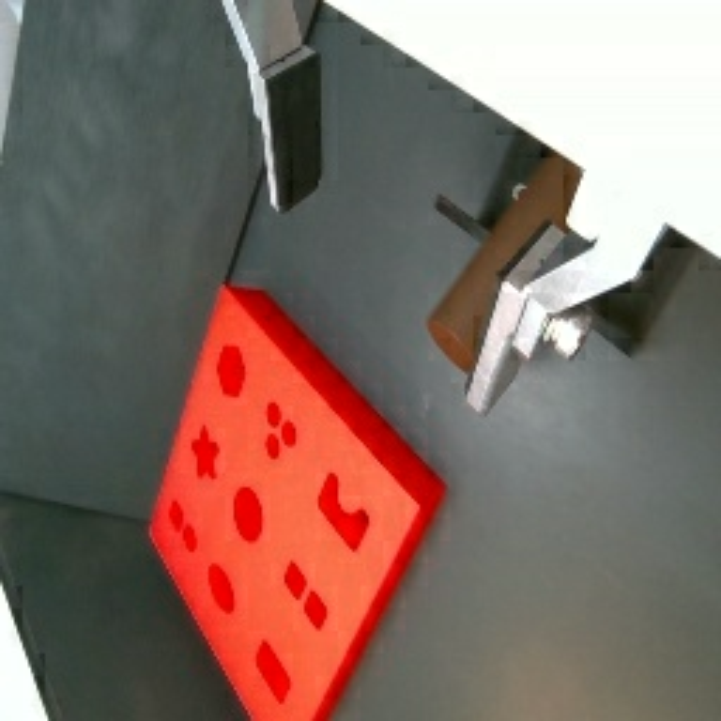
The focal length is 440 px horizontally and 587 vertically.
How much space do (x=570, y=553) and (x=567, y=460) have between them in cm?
4.6

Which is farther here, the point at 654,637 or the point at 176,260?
the point at 176,260

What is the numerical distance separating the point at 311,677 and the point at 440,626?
10.7cm

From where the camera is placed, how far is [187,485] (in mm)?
432

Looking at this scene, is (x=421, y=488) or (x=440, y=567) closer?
(x=421, y=488)

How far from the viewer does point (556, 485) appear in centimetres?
29.4

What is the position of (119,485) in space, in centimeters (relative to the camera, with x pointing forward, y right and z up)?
(52.2, -27.7, -10.9)

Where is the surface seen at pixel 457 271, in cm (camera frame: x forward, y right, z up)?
(32.9, 7.9, 5.1)

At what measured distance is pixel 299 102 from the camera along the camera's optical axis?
151mm

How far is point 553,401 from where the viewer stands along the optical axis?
294mm

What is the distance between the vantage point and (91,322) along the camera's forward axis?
448 mm

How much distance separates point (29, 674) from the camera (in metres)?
0.429

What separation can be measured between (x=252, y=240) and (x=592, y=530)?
0.349 m

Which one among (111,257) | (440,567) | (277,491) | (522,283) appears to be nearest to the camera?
(522,283)

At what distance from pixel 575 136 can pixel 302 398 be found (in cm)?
29.2

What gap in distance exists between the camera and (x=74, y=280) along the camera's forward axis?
0.431 metres

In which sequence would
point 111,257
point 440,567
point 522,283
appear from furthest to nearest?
1. point 111,257
2. point 440,567
3. point 522,283

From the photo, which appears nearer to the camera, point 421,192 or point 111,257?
point 421,192

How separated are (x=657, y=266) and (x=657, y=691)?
0.192 meters

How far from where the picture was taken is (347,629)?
0.329m

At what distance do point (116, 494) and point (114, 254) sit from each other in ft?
0.738

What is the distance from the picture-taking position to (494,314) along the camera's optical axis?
0.355 ft

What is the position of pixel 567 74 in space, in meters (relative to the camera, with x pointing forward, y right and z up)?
(0.068, 0.033, 0.034)
